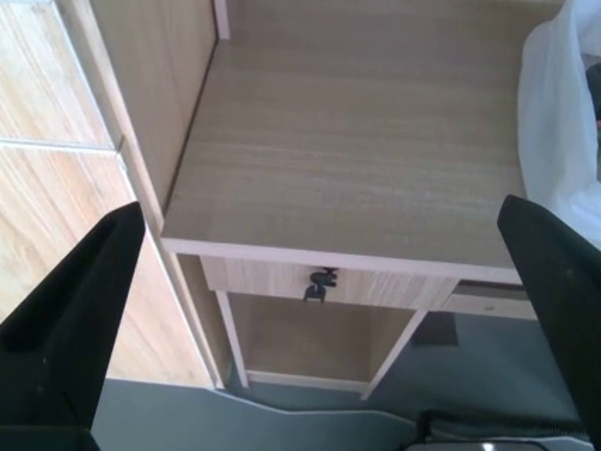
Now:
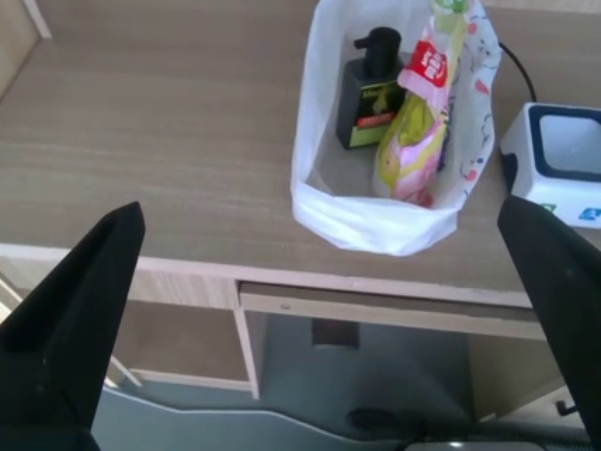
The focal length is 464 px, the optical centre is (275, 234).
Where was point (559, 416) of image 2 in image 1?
out of view
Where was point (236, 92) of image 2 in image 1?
[431, 94]
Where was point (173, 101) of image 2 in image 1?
[372, 103]
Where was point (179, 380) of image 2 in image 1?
[289, 381]
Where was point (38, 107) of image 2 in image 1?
[239, 108]
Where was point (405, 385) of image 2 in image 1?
[509, 385]
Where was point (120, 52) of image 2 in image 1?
[302, 54]
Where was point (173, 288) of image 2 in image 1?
[383, 290]
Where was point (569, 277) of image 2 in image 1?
on the gripper
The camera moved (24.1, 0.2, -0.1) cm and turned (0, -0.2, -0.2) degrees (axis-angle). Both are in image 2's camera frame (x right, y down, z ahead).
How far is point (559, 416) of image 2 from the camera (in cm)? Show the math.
In image 1: out of view, so can't triangulate
Estimated depth ~ 83.7 cm
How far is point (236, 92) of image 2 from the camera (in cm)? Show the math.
In image 1: (431, 94)
Lens distortion: small
Without the rotation = (431, 94) rotated by (0, 0.2, 0.2) degrees = (433, 94)
Disparity in x = 433 - 236 = 197 px
Pixels from centre = 433 - 275 = 158 px
Depth = (focal length * move right - pixels from centre * move ahead) / disparity = (464 * 24.1 - 158 * (-0.1)) / 197 = (11182.4 - (-15.8)) / 197 = 11198.2 / 197 = 56.8 cm
